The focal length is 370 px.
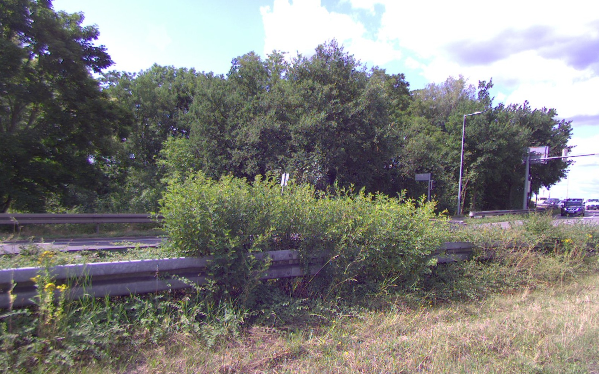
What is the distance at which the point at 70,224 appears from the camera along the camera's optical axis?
12970 mm

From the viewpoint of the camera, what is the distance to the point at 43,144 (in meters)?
14.2

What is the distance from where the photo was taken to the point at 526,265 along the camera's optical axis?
5994 millimetres

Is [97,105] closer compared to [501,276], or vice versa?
[501,276]

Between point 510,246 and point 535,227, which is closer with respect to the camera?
point 510,246

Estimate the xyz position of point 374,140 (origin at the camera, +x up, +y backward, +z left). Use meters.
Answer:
(2.71, -22.92, -4.56)

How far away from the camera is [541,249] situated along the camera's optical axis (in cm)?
722

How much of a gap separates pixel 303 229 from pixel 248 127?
60.2 feet

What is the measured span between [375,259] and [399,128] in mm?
29097

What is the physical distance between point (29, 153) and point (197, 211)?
1394 cm

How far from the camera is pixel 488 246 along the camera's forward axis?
613 centimetres

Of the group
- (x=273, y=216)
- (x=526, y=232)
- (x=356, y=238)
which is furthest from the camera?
(x=526, y=232)

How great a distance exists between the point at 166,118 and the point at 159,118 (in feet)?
2.49

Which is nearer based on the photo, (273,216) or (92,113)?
(273,216)

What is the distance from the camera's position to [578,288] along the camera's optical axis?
5851mm

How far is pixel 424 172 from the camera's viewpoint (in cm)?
2617

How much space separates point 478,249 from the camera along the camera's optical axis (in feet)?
19.2

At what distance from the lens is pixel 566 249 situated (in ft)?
22.5

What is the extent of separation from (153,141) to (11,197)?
2647 cm

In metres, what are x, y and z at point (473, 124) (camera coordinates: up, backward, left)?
(5.27, -33.55, -15.27)

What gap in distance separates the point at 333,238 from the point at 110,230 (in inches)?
429

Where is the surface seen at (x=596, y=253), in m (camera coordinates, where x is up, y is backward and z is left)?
(-1.46, -8.63, -6.76)

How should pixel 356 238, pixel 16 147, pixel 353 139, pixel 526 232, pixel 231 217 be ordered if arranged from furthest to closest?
pixel 353 139 → pixel 16 147 → pixel 526 232 → pixel 356 238 → pixel 231 217
